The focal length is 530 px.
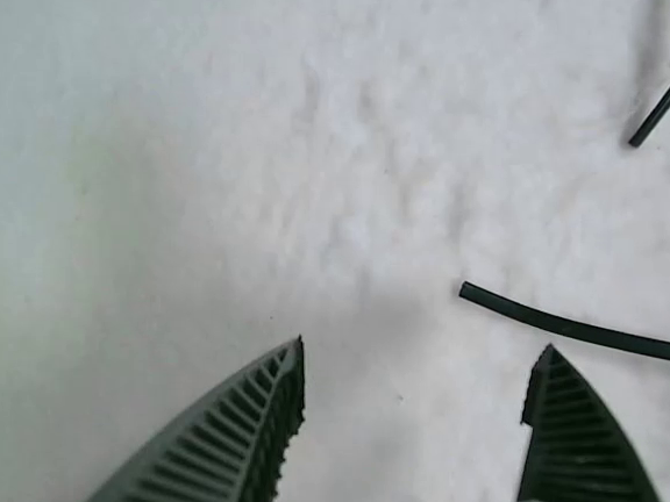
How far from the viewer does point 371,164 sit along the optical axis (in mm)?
162

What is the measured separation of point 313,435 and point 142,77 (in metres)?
0.13

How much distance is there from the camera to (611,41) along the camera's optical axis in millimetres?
159

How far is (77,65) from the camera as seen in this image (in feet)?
0.59

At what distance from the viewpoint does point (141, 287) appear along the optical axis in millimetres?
164

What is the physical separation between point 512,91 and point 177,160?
10.6 centimetres

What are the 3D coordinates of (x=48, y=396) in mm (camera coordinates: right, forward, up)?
(-88, 160, -45)

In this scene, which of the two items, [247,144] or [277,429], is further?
[247,144]

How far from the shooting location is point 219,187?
167 millimetres

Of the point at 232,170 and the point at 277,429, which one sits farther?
the point at 232,170

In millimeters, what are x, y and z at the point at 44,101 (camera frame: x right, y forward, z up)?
(-99, 179, 51)

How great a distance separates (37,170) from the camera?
175 mm

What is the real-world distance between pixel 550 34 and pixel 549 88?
0.69 inches

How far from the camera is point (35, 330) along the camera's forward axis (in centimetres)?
16.5

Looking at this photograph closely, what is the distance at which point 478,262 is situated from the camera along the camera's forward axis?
0.504 feet

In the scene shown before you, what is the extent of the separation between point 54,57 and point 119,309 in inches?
3.63

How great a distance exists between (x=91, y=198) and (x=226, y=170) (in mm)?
46

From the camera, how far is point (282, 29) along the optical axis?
0.17m

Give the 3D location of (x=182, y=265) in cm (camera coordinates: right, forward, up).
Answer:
(-4.8, 16.4, -0.5)

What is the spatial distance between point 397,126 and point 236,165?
0.170 ft
